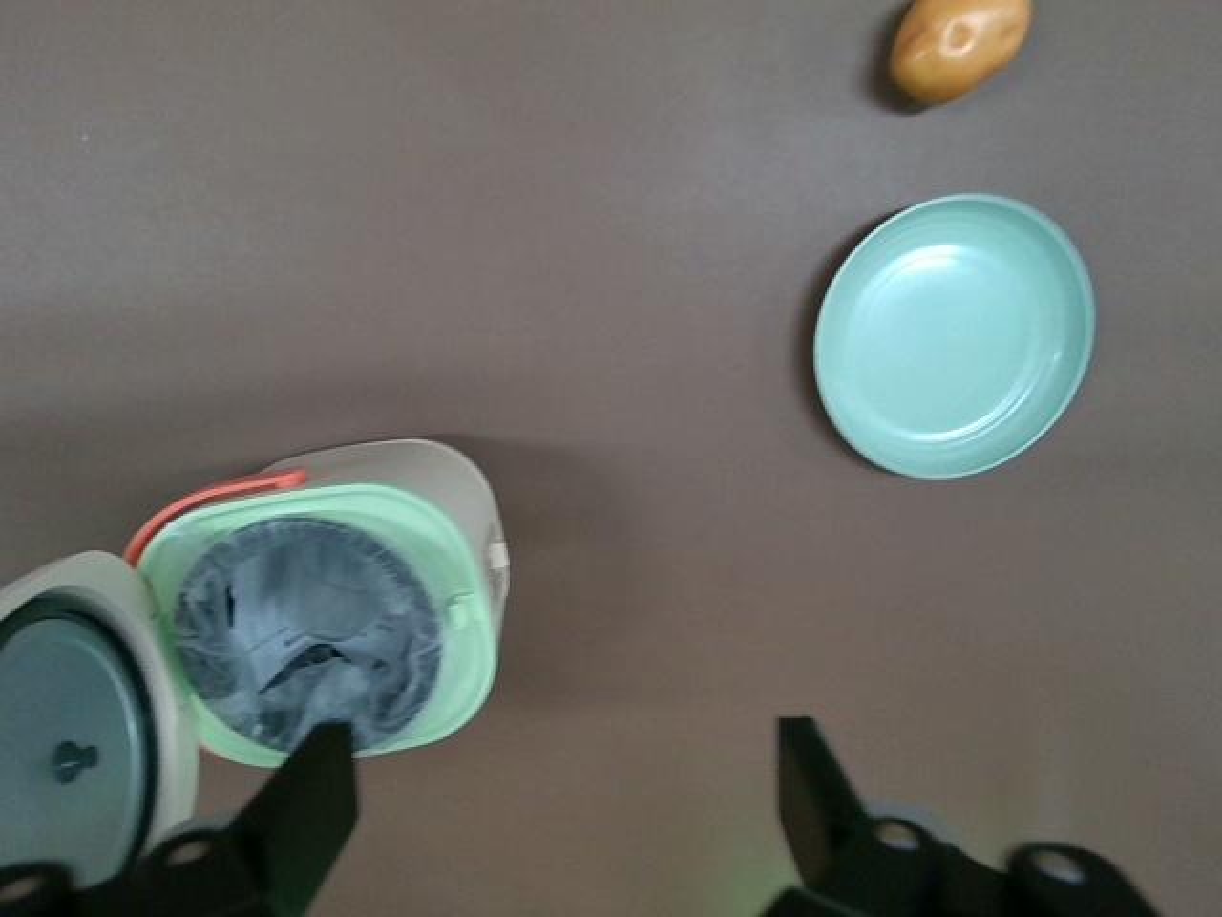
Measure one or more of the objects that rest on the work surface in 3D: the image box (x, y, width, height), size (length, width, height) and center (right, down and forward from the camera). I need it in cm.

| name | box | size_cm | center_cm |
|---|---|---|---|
| light blue plate | [813, 195, 281, 283] | [19.4, 19.3, 2.2] | [24.3, -8.4, 52.6] |

